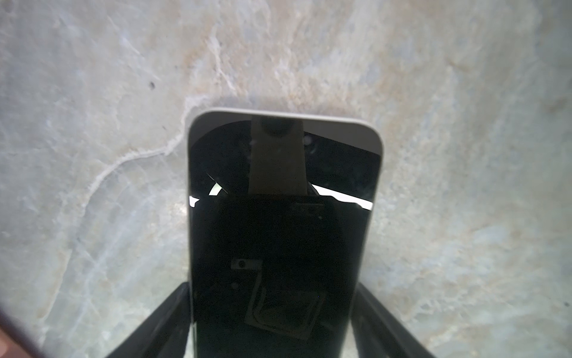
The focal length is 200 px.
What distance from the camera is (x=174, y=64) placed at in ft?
0.242

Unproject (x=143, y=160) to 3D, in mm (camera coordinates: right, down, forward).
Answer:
(-52, -8, 82)

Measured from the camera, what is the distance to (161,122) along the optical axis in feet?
0.258

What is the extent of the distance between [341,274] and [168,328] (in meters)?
0.070

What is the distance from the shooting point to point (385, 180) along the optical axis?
8.3cm

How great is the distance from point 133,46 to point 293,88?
60mm

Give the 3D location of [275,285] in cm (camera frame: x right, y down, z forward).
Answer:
(0.2, 4.3, 8.7)

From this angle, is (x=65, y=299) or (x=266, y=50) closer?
(x=266, y=50)

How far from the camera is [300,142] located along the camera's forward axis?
79 mm

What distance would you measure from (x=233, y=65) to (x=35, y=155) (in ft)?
0.290

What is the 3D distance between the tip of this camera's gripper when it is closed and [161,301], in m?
0.053

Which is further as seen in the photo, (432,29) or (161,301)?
(161,301)

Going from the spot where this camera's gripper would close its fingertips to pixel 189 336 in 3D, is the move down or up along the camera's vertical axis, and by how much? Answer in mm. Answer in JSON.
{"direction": "down", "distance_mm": 18}

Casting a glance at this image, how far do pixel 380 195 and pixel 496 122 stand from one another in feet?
0.162

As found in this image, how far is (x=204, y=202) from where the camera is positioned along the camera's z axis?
0.084 meters

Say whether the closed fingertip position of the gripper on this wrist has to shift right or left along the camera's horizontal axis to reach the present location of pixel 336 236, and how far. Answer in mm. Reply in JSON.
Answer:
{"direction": "right", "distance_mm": 29}

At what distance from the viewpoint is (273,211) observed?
8.3cm

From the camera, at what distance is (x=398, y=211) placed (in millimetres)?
87

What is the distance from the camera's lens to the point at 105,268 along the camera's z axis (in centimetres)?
9.4

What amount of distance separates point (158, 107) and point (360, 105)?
0.077 m

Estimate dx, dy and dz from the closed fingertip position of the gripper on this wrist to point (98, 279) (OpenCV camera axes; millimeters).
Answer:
(-81, -6, 2)

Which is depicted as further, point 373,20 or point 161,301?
point 161,301

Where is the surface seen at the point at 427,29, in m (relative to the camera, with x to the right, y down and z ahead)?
(0.055, -0.049, 0.071)

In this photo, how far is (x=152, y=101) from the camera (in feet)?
0.252

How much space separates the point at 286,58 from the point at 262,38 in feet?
0.034
